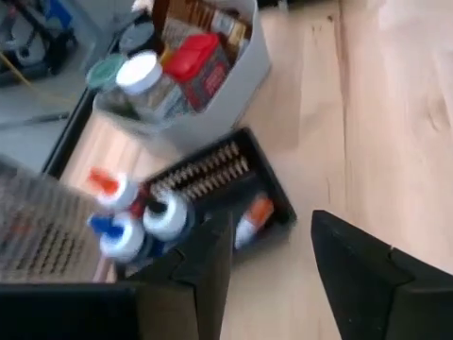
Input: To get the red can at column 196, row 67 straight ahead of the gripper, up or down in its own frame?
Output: up
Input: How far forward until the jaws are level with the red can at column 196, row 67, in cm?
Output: 23.6 cm
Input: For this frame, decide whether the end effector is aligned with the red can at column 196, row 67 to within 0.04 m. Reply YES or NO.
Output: NO
